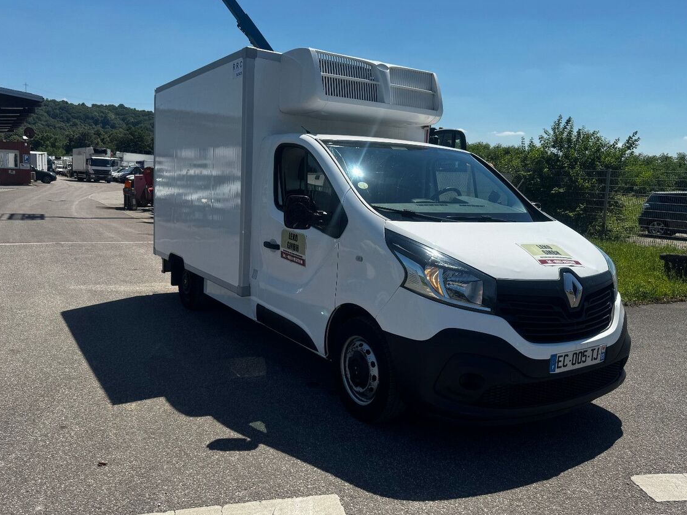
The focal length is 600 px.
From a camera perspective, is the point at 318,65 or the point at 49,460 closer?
the point at 49,460

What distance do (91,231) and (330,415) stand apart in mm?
13619

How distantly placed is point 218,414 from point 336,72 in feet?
9.78

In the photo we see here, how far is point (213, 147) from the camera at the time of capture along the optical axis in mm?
5902

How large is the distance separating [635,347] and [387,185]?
3520 mm

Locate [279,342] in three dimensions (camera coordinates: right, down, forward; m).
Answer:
(-0.66, 0.87, 6.15)

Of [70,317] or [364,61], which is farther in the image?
[70,317]

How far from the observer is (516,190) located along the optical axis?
5.21 meters

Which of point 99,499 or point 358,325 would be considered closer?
point 99,499

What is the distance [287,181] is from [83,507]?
283 cm

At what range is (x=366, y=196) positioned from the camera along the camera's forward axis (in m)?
4.25

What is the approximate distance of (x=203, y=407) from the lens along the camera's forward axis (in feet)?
14.3

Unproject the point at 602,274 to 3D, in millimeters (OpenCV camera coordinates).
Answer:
(1735, 114, 4002)

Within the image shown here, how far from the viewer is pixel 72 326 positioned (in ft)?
21.1

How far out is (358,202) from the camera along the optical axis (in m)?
4.13

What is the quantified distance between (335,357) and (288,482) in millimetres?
1124

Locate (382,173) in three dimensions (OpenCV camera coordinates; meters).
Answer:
(0.30, -0.65, 4.61)

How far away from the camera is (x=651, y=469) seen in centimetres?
361

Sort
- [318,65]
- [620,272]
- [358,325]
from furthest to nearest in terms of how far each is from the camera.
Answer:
[620,272] → [318,65] → [358,325]

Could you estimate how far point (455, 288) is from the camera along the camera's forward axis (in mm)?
3541

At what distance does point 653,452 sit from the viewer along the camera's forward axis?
383 centimetres

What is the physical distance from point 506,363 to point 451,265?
646 millimetres

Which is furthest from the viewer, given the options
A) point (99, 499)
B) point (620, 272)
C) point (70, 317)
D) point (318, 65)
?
point (620, 272)
